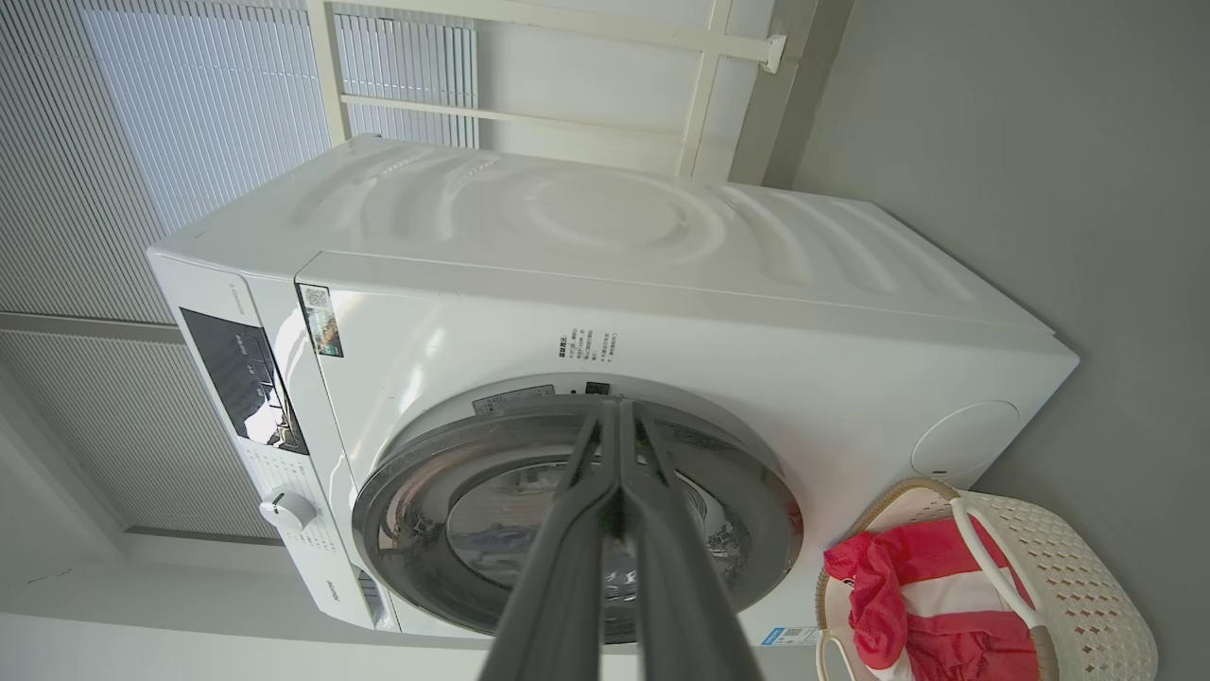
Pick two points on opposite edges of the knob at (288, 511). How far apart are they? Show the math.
True size ≈ 5.6 cm
Edge pixels: (269, 493), (304, 526)
Size in the image = √((304 - 269)² + (526 - 493)²) = 48 px
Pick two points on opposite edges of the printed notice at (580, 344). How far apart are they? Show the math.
True size ≈ 5.1 cm
Edge pixels: (559, 342), (616, 349)
Size in the image = √((616 - 559)² + (349 - 342)²) = 57 px
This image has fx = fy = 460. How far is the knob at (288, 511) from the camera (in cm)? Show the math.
Distance from the camera = focal length · true size / size in the image = 460 · 5.6 / 48 = 53.7 cm
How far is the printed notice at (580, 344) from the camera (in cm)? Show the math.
Distance from the camera = focal length · true size / size in the image = 460 · 5.1 / 57 = 41.2 cm
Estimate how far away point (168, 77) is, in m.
1.162
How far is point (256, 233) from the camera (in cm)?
42.6
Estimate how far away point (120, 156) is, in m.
1.276
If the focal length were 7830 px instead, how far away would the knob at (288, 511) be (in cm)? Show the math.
Distance from the camera = focal length · true size / size in the image = 7830 · 5.6 / 48 = 913.5 cm
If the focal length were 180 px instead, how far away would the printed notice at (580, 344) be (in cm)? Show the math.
Distance from the camera = focal length · true size / size in the image = 180 · 5.1 / 57 = 16.1 cm
